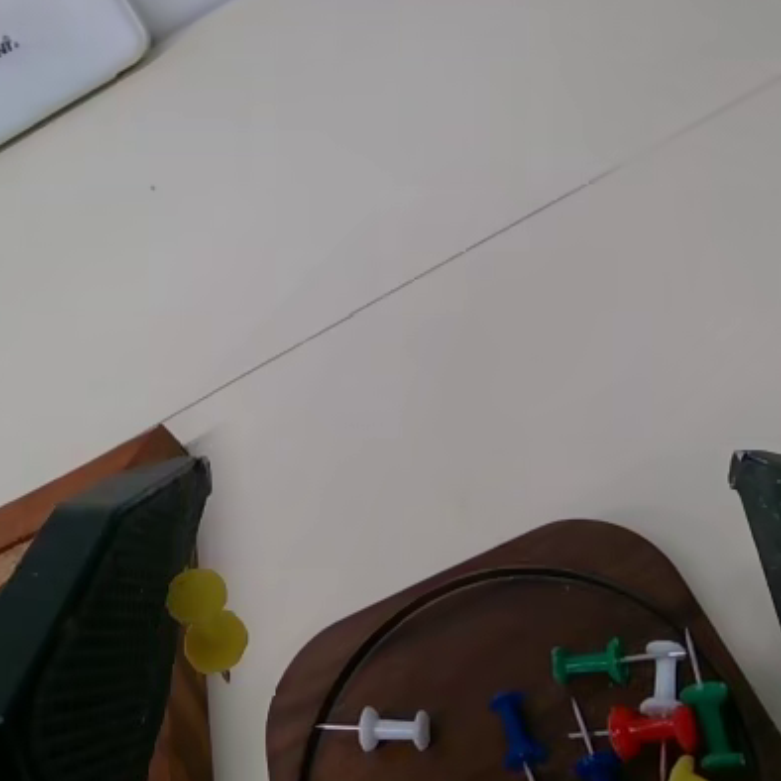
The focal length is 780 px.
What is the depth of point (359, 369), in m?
0.24
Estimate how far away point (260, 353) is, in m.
0.27
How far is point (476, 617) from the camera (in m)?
0.17
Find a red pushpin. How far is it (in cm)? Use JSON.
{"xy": [629, 728], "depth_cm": 13.8}
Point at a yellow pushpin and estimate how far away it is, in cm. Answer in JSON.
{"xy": [215, 643], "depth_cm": 9.0}
